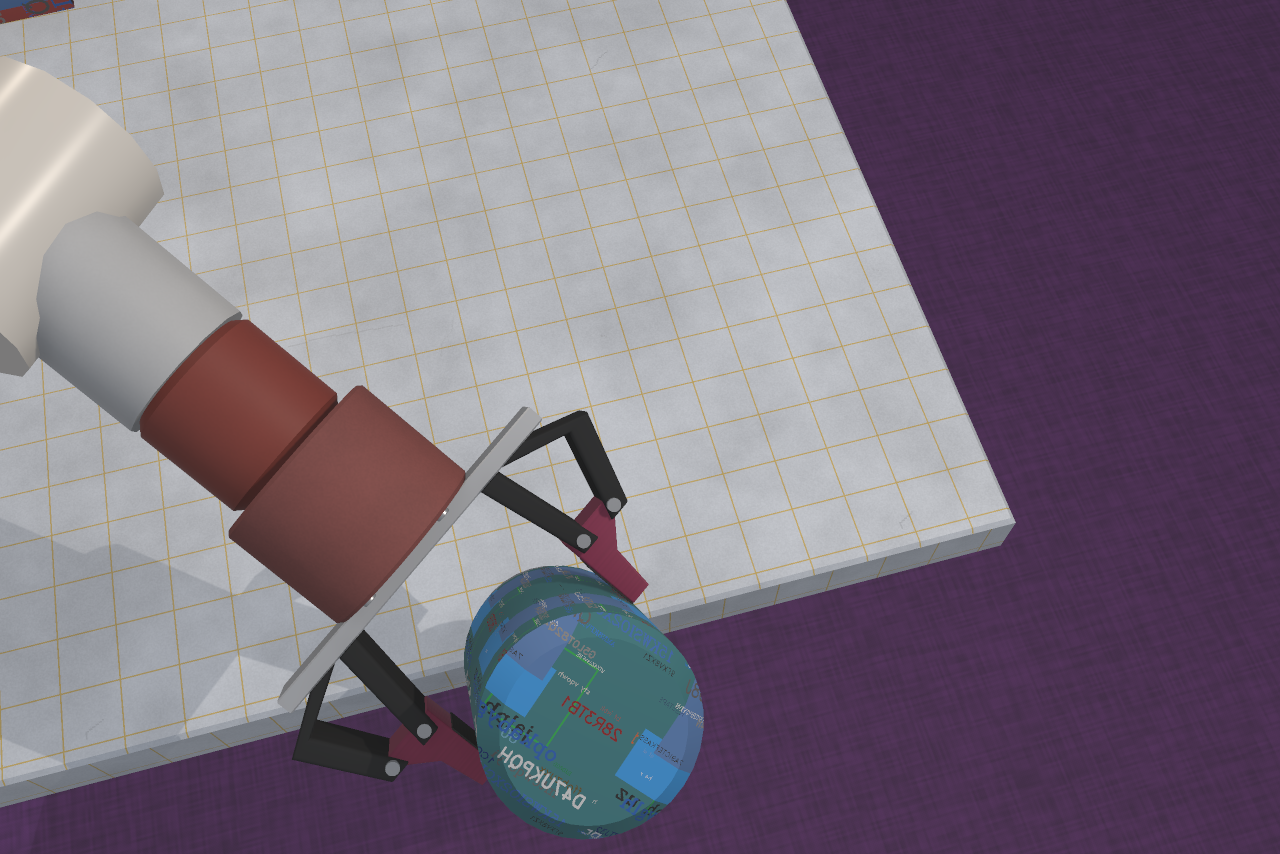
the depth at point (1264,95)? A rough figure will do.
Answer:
It's roughly 60 in from the lens.
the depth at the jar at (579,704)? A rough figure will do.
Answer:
It's roughly 14 in from the lens.
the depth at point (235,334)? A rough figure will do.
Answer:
It's roughly 15 in from the lens.
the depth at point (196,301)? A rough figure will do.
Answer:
It's roughly 15 in from the lens.
